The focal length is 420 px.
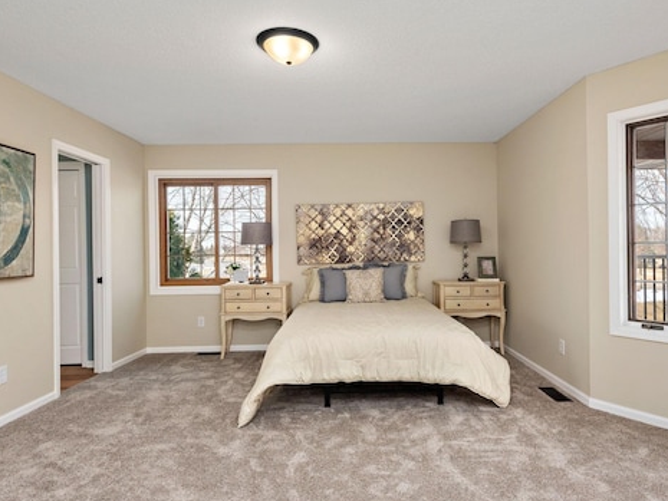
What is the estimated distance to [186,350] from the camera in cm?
495

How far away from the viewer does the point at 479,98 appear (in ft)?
11.1

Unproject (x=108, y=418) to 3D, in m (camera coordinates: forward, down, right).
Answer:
(3.04, 1.17, -1.55)

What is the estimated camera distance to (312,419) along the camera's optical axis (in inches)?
112

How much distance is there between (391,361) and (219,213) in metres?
3.02

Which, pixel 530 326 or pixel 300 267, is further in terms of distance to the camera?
pixel 300 267

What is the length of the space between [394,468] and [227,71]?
2.71 meters

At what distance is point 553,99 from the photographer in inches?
133

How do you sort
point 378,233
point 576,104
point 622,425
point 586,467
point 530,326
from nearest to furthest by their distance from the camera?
point 586,467 < point 622,425 < point 576,104 < point 530,326 < point 378,233

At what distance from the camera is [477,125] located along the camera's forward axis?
13.6ft

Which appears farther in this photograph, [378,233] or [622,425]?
[378,233]

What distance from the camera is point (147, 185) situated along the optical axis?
16.4ft

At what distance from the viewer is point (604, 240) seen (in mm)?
2818

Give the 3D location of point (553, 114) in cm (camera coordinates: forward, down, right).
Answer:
(340, -115, 186)

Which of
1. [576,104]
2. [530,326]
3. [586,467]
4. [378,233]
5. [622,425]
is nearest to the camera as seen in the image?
[586,467]

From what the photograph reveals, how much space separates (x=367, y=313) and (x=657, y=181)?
229cm

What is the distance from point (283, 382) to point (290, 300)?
1971 mm

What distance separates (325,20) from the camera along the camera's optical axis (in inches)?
90.3

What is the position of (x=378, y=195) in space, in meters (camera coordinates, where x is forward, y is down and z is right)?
(4.84, -0.63, 0.53)

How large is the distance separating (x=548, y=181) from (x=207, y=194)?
3.67 m

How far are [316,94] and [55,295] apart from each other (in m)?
2.63

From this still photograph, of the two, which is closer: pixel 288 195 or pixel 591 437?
pixel 591 437

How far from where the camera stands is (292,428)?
2.72 meters
